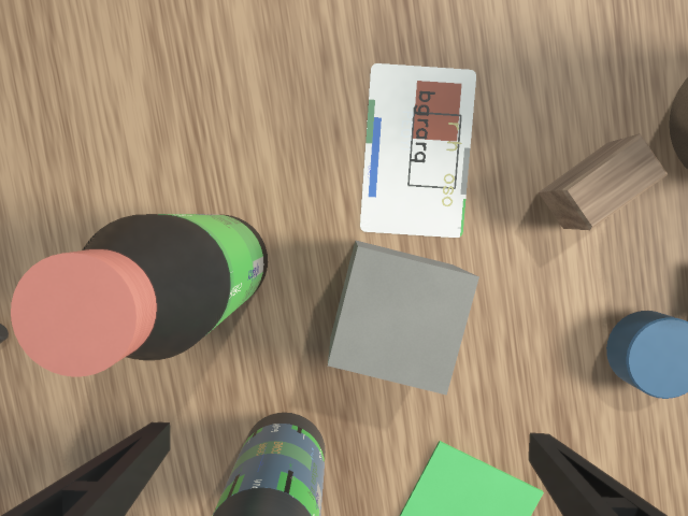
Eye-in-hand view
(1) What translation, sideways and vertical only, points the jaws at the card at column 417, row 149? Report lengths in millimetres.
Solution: Right by 34 millimeters, up by 83 millimeters
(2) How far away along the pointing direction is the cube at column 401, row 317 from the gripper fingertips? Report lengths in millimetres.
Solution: Approx. 100 millimeters
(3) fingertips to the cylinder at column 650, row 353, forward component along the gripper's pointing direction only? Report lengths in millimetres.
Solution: Approx. 134 millimeters
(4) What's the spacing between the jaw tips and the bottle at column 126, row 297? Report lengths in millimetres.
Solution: Approx. 63 millimeters
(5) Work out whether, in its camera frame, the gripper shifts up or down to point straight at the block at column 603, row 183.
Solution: Up
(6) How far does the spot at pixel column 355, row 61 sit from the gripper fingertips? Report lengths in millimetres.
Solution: Approx. 201 millimeters
